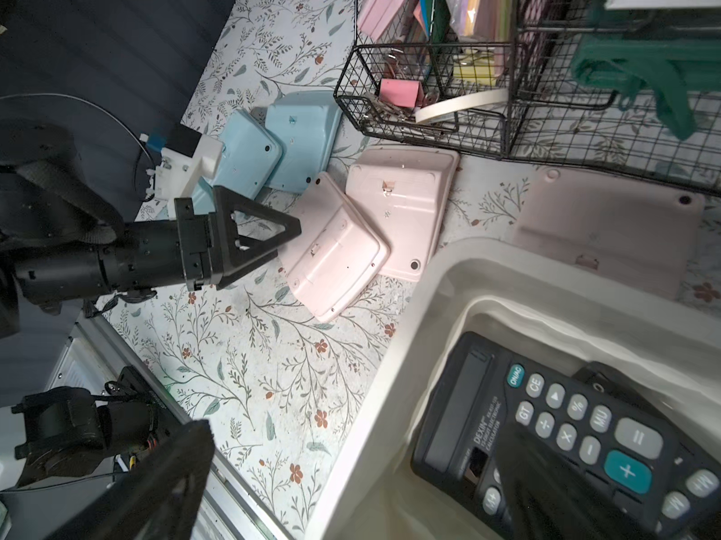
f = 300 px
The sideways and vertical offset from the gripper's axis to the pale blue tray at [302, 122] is 0.077m left and 0.065m up.
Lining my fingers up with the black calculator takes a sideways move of 0.167m right.
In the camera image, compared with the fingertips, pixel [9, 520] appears lower.
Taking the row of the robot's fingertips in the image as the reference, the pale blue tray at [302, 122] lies above it.
